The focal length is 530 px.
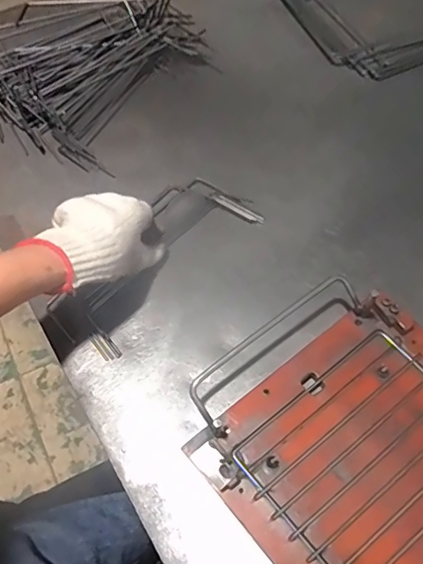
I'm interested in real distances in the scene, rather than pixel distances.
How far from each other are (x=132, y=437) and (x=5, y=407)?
0.828 metres

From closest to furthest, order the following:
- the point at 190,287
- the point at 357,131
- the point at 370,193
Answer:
the point at 190,287, the point at 370,193, the point at 357,131

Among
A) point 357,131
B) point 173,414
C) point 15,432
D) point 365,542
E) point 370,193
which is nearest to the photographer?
point 365,542

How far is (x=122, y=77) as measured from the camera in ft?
2.206

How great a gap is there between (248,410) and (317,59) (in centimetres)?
48.5

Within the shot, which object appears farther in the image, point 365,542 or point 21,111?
point 21,111

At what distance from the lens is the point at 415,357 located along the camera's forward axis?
0.486 metres

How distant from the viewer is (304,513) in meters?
0.415

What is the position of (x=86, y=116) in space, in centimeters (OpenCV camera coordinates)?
(-14.9, -19.4, 64.1)

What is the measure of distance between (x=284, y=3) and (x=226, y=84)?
0.181m

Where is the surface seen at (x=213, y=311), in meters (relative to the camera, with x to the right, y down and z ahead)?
(0.001, 0.030, 0.518)

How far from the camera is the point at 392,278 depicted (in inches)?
21.30

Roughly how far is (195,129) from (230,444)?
0.372 meters

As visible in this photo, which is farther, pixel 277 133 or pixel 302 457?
pixel 277 133

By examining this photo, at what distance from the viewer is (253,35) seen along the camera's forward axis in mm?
746

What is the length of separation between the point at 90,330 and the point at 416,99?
1.605ft

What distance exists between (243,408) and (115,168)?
312 millimetres

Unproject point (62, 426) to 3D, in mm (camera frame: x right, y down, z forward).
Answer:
(-336, 327, 1149)

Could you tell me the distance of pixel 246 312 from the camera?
0.514 m

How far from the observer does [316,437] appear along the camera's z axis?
447mm

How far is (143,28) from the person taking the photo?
68.8 centimetres

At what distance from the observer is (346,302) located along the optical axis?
52.1cm
